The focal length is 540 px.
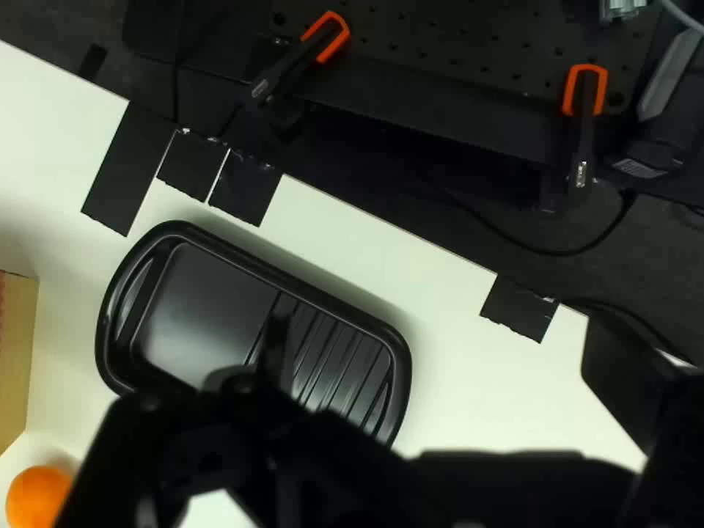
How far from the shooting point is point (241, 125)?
1.248 metres

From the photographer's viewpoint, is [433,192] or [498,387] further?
[433,192]

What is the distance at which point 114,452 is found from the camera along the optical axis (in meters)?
0.093

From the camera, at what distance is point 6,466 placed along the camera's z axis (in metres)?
0.484

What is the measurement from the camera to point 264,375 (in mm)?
122

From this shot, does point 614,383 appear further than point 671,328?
No

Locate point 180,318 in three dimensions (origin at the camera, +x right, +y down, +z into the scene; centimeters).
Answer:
(-14.6, 4.7, 45.2)

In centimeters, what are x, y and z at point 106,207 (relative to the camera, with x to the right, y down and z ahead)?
(-21.4, -4.9, 46.0)

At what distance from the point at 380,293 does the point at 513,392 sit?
12.8cm

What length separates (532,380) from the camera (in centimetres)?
41.9

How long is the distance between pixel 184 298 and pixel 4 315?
0.459ft

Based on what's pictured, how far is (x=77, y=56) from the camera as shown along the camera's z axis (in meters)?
1.260

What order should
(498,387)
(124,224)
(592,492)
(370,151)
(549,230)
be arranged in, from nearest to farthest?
(592,492), (498,387), (124,224), (370,151), (549,230)

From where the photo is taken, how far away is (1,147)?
472mm

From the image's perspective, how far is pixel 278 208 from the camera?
44.0 centimetres

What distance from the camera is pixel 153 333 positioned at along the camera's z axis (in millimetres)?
455

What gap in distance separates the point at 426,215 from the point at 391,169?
5.10 inches

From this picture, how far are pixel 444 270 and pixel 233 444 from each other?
1.075ft

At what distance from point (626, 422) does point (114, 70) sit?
1370 mm

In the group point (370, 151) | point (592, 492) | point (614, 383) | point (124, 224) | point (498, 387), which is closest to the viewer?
point (592, 492)

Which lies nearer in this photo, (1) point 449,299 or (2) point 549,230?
(1) point 449,299

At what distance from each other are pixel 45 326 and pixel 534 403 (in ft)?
1.385

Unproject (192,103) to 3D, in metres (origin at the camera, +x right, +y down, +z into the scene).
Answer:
(-0.369, -0.371, 1.232)
